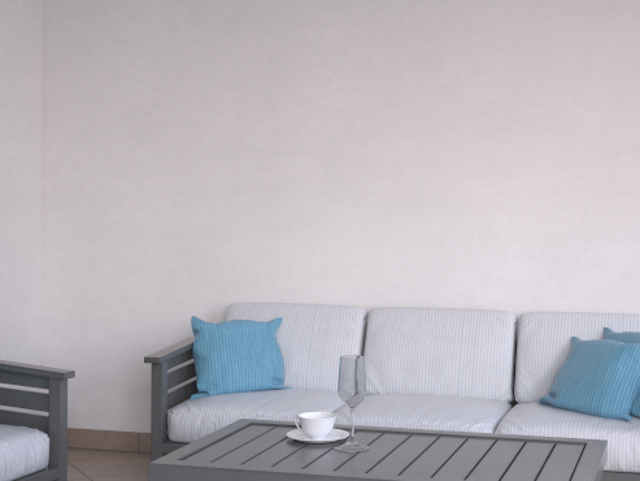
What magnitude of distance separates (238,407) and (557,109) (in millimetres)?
1886

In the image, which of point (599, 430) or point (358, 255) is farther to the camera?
point (358, 255)

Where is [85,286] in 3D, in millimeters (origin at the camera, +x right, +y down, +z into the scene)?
(-1157, 225, 5772)

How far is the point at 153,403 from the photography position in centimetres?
477

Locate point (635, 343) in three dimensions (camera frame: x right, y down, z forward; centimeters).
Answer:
(123, 40, 445)

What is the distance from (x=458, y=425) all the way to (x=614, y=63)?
174 centimetres

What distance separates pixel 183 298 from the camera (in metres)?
5.61

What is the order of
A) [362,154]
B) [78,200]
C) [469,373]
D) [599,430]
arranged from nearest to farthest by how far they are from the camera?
[599,430], [469,373], [362,154], [78,200]

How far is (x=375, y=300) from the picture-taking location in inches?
209

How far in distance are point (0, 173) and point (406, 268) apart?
1957 millimetres

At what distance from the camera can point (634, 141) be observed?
492 cm

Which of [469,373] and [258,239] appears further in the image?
[258,239]

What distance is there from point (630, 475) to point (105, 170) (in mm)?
2924

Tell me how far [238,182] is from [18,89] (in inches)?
45.6

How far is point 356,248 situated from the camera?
5.33 meters

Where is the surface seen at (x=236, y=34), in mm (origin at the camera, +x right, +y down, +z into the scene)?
(-394, -979, 5477)

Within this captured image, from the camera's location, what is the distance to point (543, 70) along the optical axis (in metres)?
5.03

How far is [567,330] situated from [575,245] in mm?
421

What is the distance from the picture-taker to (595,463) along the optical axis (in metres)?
3.35

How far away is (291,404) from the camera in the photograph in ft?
15.5

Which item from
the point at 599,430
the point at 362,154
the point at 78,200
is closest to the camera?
the point at 599,430

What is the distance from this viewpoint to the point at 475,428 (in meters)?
4.38

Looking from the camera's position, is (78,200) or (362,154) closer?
(362,154)
